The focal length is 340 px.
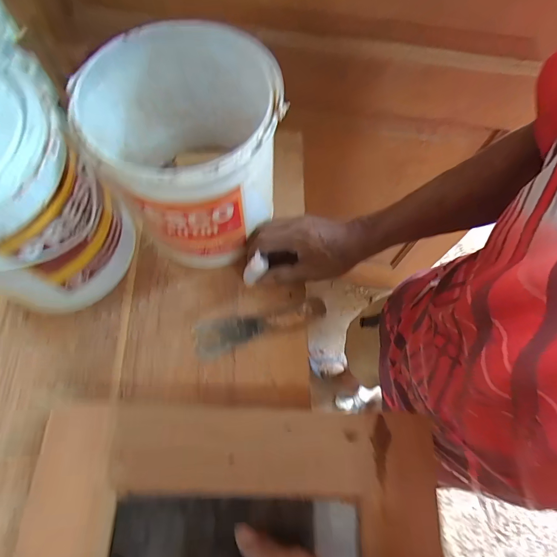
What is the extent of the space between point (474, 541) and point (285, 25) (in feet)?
4.807

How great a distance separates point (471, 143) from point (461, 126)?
2.12 inches

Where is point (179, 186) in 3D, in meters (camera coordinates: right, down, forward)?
(-0.082, -0.077, 0.281)

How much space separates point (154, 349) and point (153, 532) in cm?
18.5

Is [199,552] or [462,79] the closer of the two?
[199,552]

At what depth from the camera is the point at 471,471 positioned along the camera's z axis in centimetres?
41.9

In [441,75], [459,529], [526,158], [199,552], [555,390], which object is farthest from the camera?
[459,529]

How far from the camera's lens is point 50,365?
39.8 centimetres

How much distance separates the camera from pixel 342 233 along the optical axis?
0.404 meters

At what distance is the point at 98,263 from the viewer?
1.275 ft

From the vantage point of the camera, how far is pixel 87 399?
0.385m

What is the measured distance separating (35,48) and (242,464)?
71.3 centimetres

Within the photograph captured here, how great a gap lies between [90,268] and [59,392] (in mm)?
148

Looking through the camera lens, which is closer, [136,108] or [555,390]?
[555,390]

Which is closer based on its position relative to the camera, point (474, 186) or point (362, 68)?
point (474, 186)

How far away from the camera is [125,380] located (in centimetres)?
39.5

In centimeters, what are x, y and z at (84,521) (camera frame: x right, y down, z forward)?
(-19.7, 24.8, 34.3)

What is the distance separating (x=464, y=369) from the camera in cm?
33.3

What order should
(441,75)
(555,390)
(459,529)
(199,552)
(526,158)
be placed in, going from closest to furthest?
(555,390) → (199,552) → (526,158) → (441,75) → (459,529)

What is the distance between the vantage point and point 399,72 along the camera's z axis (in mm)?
567

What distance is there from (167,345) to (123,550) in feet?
0.667

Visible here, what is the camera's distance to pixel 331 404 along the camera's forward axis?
121.5 cm

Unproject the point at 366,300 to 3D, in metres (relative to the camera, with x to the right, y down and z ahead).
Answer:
(0.351, 0.087, 1.338)
